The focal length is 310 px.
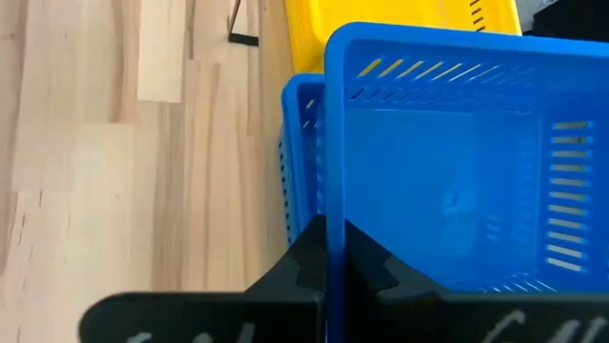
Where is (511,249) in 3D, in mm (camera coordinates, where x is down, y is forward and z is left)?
(47, 193, -131)

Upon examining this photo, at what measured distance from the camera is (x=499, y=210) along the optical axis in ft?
0.63

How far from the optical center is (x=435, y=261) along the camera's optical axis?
0.18 meters

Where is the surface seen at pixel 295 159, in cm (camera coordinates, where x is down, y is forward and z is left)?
(-0.6, 13.6, 0.4)

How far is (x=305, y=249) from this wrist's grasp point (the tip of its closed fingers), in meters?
0.03

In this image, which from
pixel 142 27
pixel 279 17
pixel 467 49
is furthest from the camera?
pixel 279 17

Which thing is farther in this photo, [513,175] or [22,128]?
[22,128]

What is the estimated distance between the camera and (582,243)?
0.18 metres

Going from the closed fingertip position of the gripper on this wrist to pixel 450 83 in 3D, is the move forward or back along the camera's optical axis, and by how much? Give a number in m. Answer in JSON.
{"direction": "forward", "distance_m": 0.027}

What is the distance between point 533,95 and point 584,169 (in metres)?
0.06

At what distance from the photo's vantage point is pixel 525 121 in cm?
19.5

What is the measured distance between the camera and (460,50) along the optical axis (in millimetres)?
100

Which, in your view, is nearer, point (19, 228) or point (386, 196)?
point (386, 196)

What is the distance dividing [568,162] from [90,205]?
1.216ft

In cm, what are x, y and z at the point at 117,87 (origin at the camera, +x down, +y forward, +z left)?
(-8.6, 30.5, 18.5)

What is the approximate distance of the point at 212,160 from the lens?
327 millimetres

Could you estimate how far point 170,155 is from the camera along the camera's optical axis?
313mm

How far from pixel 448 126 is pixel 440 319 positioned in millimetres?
170

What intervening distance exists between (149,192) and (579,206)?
1.098ft

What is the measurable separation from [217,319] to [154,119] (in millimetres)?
320

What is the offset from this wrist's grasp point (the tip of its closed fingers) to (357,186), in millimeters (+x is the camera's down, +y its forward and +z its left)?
(-11, 65, -19)

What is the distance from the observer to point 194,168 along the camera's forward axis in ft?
1.05

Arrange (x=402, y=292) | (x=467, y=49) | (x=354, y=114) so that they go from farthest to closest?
1. (x=354, y=114)
2. (x=467, y=49)
3. (x=402, y=292)

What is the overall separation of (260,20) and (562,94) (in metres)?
0.32

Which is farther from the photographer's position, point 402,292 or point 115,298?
point 402,292

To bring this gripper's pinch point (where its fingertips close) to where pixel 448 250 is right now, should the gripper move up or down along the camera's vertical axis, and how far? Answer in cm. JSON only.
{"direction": "down", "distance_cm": 2.7}

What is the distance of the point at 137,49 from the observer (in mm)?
317
